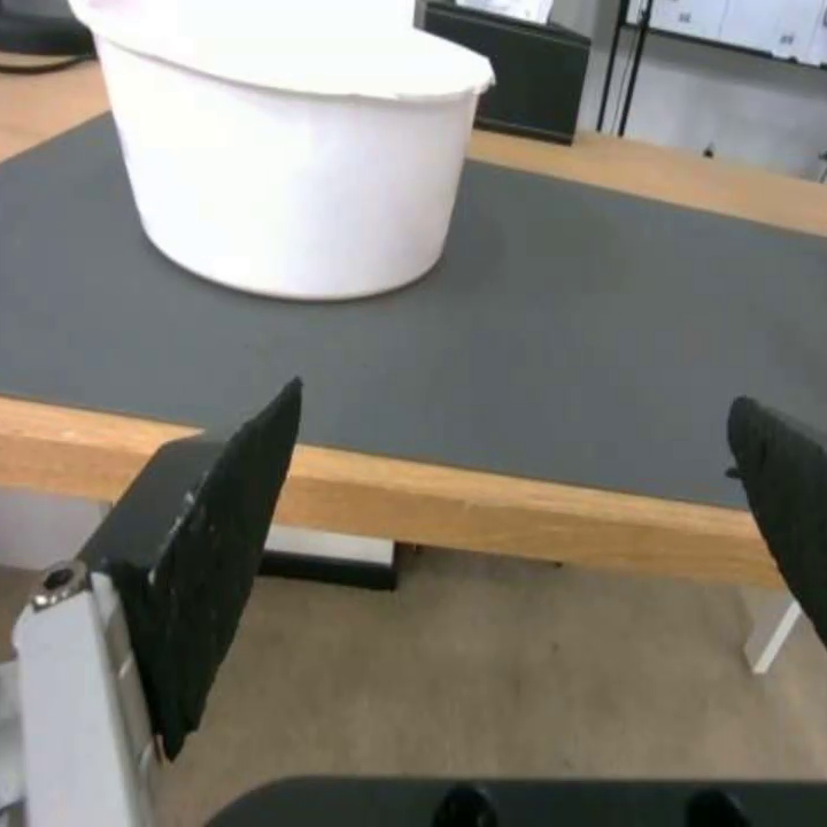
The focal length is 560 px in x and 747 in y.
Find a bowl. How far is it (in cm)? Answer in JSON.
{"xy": [286, 171], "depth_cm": 26.4}
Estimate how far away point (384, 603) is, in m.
1.144
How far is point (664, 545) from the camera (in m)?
0.253
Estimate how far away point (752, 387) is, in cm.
33.8
